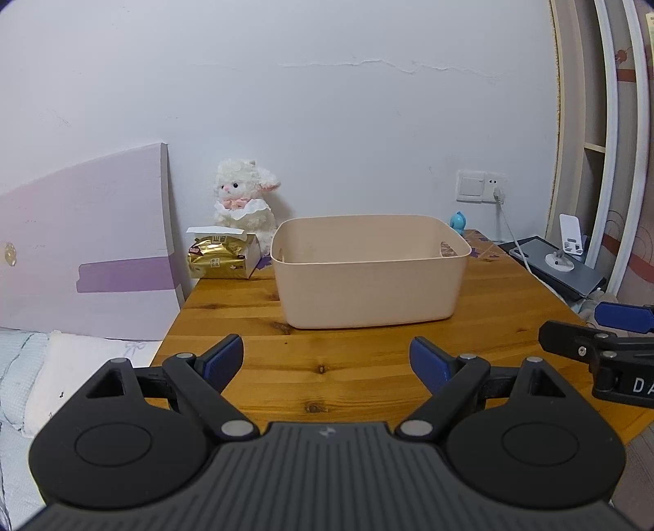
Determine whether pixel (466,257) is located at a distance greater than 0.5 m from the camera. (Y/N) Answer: N.
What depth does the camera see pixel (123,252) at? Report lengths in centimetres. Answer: 70.6 cm or so.
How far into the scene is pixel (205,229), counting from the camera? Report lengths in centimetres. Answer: It's about 59.6 cm away.
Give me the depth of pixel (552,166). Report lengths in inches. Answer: 30.5 in, roughly.
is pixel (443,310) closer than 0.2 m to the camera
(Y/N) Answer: N.
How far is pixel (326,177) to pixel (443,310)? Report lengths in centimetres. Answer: About 47.7 cm.
